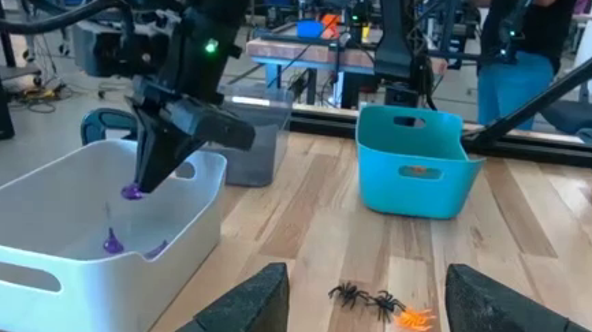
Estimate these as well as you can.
[request] Starting at the middle of the photo, does the path to the teal bin near (417,170) head away from or towards the left border?
(a) towards
(b) away from
[reply] b
[request] Where should a robot be, left or right of the teal bin near (417,170), to pull it away from the side edge of the picture it's nearest?
(a) right
(b) left
[reply] b
[request] If the image were flipped top to bottom before planning, on which side, left or right, would the white bin near (64,294) appear?
(a) right
(b) left
[reply] b
